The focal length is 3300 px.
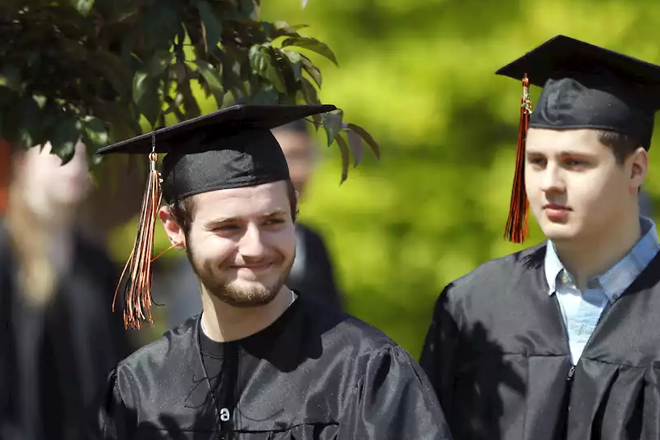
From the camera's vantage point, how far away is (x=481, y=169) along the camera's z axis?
52.8ft

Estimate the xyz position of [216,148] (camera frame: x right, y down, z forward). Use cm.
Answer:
(-24, -15, 700)

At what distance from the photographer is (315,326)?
23.0ft

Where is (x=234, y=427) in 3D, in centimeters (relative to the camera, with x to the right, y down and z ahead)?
(-20, 44, 690)

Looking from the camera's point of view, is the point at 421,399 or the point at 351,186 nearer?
the point at 421,399

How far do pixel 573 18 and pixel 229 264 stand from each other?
885 cm

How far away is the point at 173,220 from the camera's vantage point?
715 centimetres

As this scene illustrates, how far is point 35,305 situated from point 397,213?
327cm

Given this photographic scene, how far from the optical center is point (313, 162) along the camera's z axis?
13.7 meters

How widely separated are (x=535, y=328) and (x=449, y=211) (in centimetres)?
772

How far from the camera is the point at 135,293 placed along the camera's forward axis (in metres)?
7.05

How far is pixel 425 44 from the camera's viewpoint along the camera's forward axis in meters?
16.0

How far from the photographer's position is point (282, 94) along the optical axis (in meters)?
7.40

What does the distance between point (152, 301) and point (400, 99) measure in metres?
8.77

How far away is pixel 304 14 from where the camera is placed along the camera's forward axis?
16807 mm

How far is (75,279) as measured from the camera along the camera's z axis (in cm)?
1323

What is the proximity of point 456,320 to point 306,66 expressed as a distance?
1.33 meters

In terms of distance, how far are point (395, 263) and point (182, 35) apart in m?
8.85

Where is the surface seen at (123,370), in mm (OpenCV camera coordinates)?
(-456, 333, 7255)

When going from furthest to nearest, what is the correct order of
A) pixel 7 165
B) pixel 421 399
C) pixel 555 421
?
pixel 7 165
pixel 555 421
pixel 421 399

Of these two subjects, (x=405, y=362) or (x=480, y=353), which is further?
(x=480, y=353)

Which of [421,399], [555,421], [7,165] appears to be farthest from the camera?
[7,165]

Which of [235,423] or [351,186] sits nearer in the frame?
[235,423]
